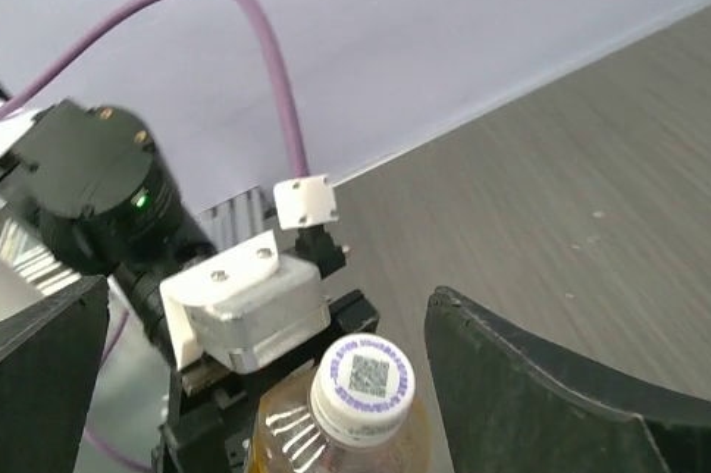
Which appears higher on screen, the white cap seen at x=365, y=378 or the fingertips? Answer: The fingertips
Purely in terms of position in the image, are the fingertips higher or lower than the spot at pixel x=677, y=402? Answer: Higher
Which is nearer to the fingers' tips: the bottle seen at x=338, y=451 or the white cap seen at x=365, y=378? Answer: The white cap
